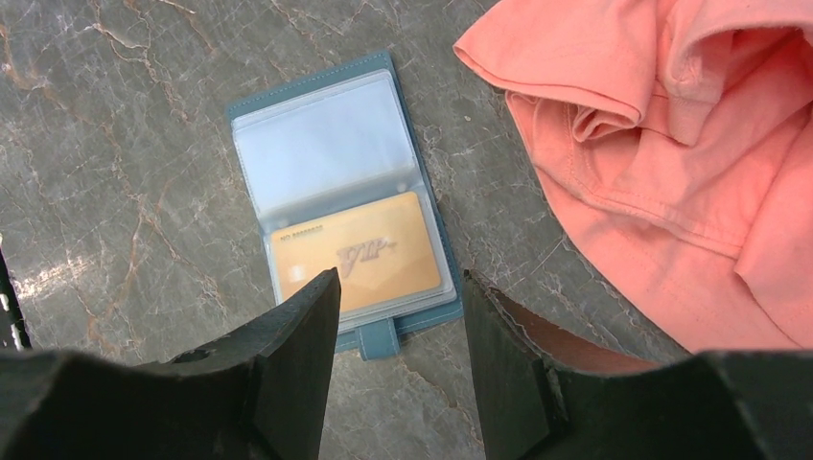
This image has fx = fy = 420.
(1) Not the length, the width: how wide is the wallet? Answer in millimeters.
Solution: 100 mm
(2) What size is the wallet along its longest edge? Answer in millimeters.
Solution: 167 mm
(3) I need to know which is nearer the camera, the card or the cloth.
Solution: the cloth
